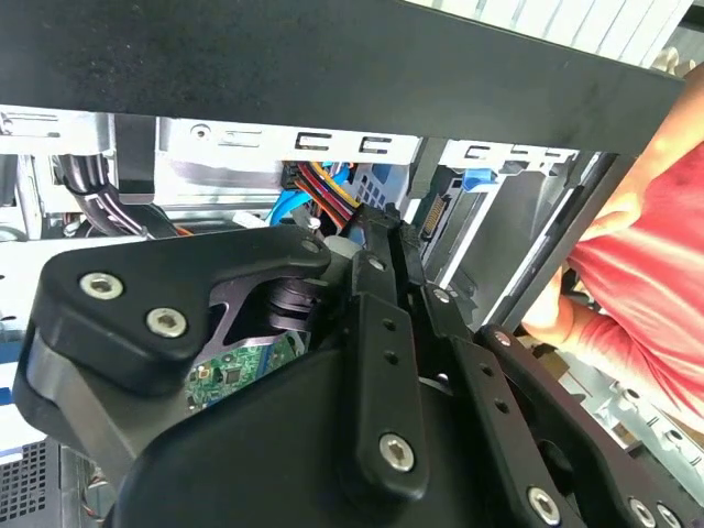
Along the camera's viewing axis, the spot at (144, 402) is 3 inches out.
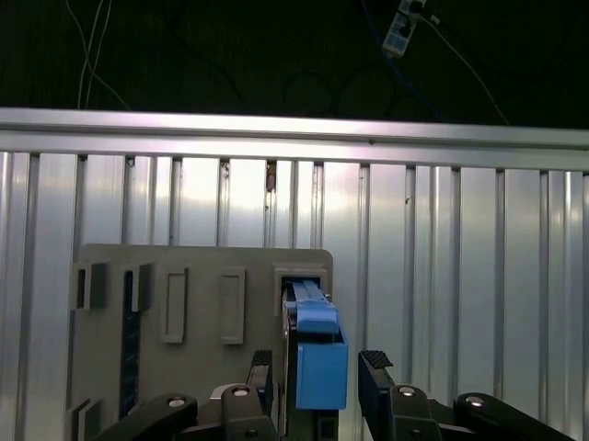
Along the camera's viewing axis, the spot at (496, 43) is 46 inches out.
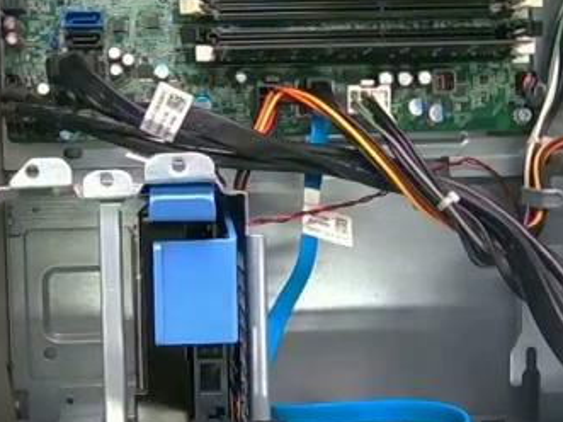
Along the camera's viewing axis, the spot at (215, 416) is 7 inches out.
